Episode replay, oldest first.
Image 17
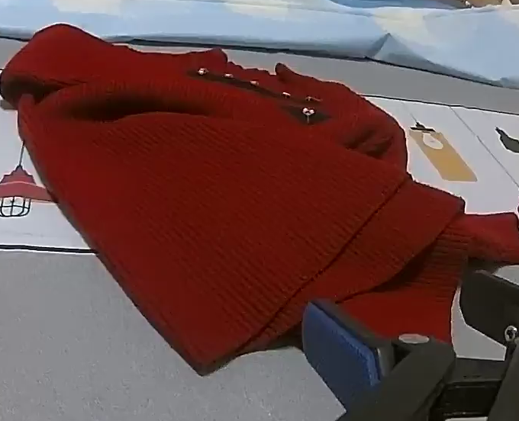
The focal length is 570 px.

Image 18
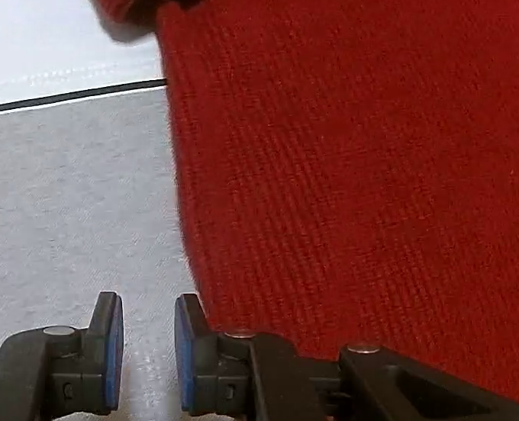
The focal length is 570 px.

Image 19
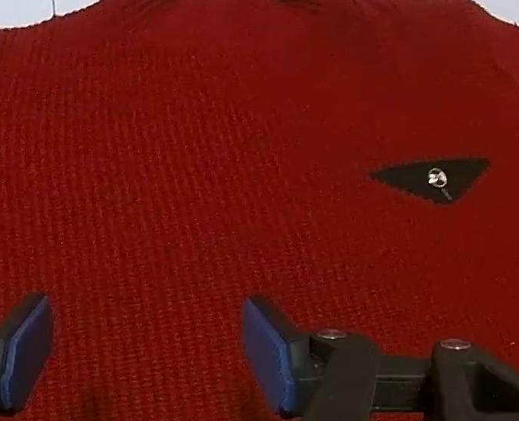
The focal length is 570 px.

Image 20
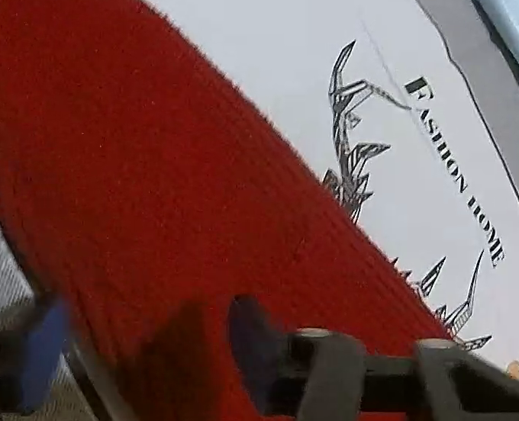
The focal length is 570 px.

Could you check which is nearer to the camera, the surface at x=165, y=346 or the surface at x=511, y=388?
The nearer one is the surface at x=511, y=388.
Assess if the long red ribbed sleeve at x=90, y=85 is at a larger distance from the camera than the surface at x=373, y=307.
no
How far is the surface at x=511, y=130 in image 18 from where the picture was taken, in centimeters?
The camera is 32.7 cm from the surface at x=511, y=130 in image 18.
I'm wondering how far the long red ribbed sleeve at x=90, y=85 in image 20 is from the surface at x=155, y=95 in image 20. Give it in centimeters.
I get 2.4 cm.
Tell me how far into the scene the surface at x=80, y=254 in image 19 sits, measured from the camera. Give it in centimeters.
Roughly 25.7 cm from the viewpoint.
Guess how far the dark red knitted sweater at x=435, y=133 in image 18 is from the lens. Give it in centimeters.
Maybe 31.5 cm.
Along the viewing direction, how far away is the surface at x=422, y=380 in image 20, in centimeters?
I'd estimate 9.1 cm.
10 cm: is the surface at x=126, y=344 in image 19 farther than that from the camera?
yes
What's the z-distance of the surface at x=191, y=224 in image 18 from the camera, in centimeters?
Somewhere near 26.7 cm.
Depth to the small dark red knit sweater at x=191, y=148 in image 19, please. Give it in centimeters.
I'd say 29.7 cm.
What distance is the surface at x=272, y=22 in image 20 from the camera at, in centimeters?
The depth is 28.1 cm.
